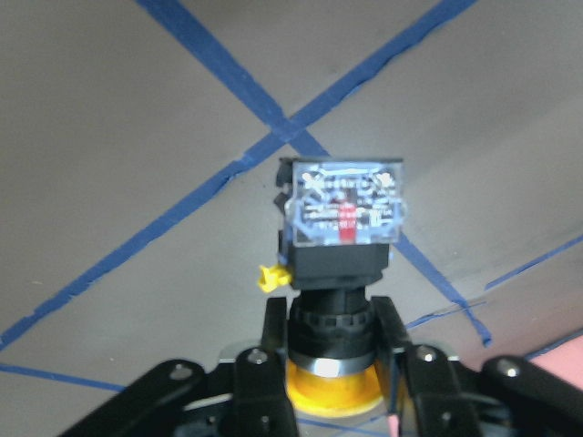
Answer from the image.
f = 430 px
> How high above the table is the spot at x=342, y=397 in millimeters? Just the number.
106
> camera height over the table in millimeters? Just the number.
148
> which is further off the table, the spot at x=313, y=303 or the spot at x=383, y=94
spot at x=313, y=303
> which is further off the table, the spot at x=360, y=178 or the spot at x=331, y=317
spot at x=331, y=317
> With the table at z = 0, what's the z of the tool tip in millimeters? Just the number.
75
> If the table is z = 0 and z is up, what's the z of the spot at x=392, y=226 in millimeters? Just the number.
77
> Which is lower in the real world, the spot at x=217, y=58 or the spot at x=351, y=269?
spot at x=217, y=58
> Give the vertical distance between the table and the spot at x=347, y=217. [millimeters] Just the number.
75
